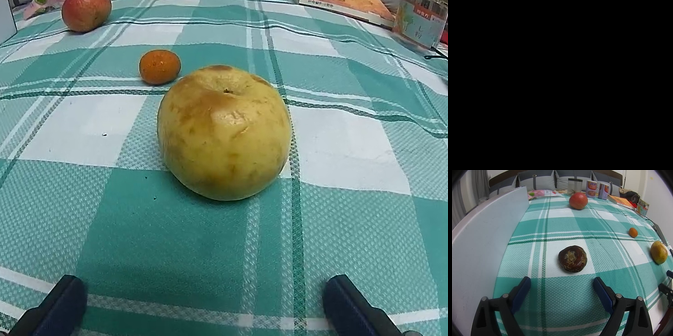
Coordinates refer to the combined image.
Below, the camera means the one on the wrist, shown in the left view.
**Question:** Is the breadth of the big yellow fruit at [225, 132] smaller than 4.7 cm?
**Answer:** no

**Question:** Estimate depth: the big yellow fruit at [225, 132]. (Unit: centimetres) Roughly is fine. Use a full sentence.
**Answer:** From where the picture was taken, the big yellow fruit at [225, 132] is about 10 cm away.

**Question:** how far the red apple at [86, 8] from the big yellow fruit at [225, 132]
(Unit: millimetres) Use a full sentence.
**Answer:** A straight line from the red apple at [86, 8] to the big yellow fruit at [225, 132] would be 313 mm long.

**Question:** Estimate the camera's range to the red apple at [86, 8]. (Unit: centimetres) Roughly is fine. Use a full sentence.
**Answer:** From where the picture was taken, the red apple at [86, 8] is about 27 cm away.

